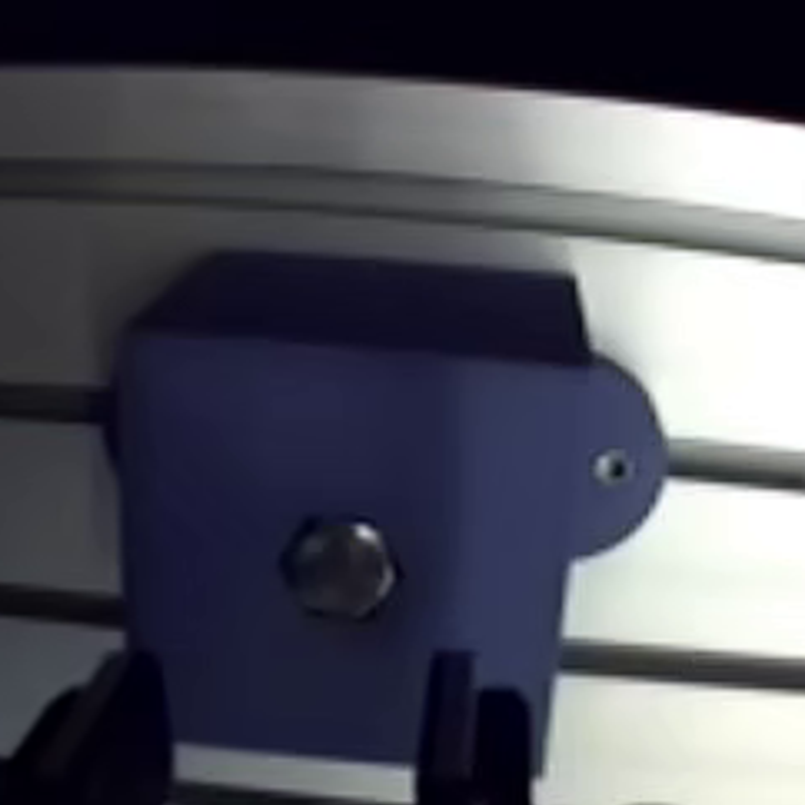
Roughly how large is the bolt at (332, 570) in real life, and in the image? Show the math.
Actual size ≈ 1.8 cm
Endpoints: (284, 570), (397, 570)
Size in the image = 397 - 284 = 113 px
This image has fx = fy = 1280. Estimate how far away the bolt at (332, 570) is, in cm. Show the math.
Depth = focal length · actual size / size in the image = 1280 · 1.8 / 113 = 20.4 cm
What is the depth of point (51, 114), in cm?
23.9
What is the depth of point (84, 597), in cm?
29.1
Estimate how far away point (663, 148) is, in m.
0.243
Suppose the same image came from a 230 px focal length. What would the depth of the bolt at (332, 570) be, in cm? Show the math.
Depth = focal length · actual size / size in the image = 230 · 1.8 / 113 = 3.7 cm
